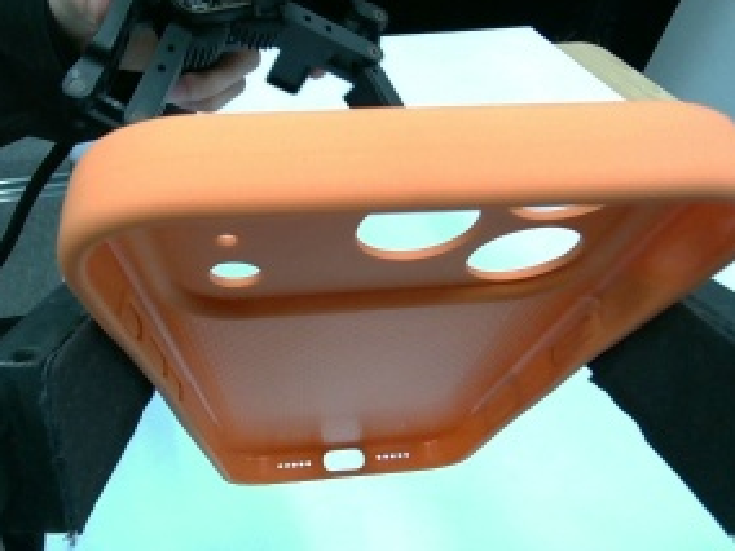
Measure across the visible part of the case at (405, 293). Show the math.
Real size ≈ 7.0 cm
Edges: (85, 303), (695, 284)
Size in pixels = √((695 - 85)² + (303 - 284)²) = 610 px
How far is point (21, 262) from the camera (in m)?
1.261
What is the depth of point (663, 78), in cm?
161.8
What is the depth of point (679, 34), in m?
1.550
